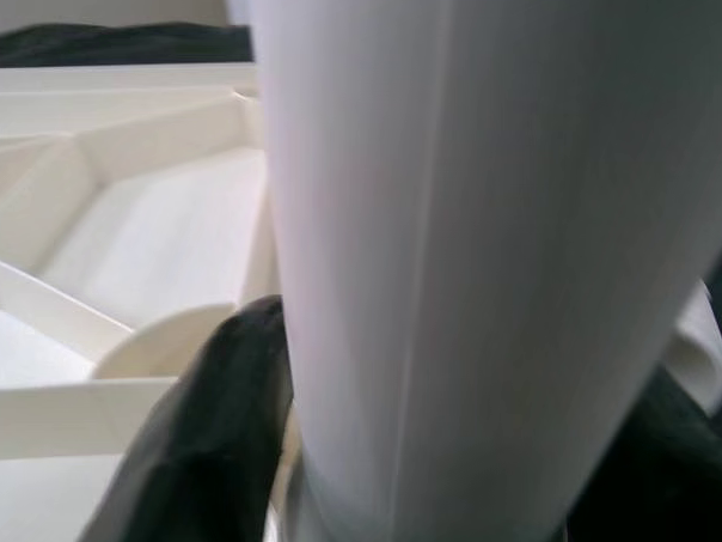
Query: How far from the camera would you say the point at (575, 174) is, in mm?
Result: 44 mm.
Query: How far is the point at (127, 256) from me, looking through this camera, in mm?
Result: 229 mm.
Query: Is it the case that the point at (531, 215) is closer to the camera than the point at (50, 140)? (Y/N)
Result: Y.
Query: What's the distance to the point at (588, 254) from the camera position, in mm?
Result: 48 mm.
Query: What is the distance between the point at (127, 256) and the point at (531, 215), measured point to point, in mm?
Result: 223 mm.
